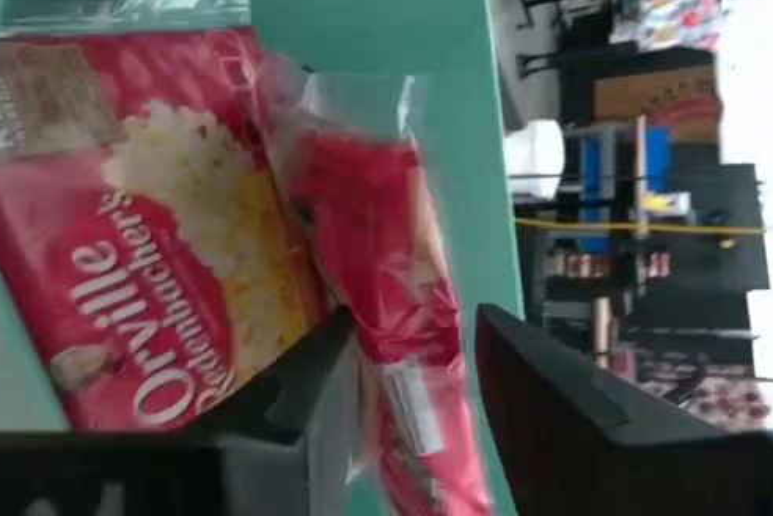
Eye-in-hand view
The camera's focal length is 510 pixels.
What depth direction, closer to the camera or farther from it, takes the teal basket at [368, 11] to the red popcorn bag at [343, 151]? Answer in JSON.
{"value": "closer"}
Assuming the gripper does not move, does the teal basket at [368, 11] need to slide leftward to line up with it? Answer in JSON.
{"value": false}
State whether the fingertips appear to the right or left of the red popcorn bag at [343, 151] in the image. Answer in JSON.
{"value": "right"}
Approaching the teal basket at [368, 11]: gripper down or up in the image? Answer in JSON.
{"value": "up"}
